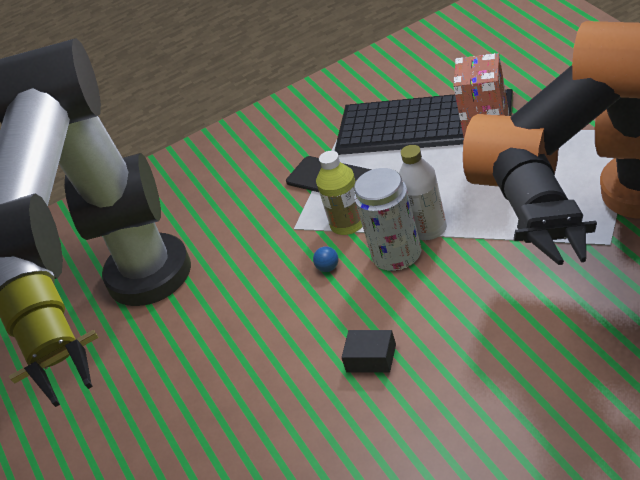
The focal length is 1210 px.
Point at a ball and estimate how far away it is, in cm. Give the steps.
Pixel: (325, 259)
Edges: (325, 246), (325, 271)
Apparent span = 271 - 246 = 25 px
Actual span ~ 3.9 cm
Distance = focal length * actual span / apparent span = 1210 * 3.9 / 25 = 188.8 cm
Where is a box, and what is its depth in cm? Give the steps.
Pixel: (368, 351)
Edges: (343, 351), (394, 351)
Apparent span = 394 - 343 = 51 px
Actual span ~ 7.2 cm
Distance = focal length * actual span / apparent span = 1210 * 7.2 / 51 = 170.8 cm
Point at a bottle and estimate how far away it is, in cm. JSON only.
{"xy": [338, 194], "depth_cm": 188.0}
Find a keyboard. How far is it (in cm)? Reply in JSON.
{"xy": [402, 124], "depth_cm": 208.8}
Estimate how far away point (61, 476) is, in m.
1.703
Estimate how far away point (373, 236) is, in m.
1.807
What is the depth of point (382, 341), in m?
1.703
